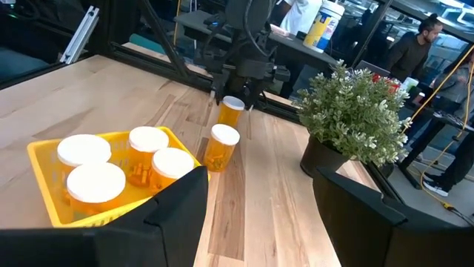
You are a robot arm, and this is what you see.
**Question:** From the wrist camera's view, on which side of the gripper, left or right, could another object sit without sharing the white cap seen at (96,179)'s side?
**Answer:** right

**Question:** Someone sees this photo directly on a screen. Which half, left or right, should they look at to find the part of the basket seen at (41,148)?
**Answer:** left

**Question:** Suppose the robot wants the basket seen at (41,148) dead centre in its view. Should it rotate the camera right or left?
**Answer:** left

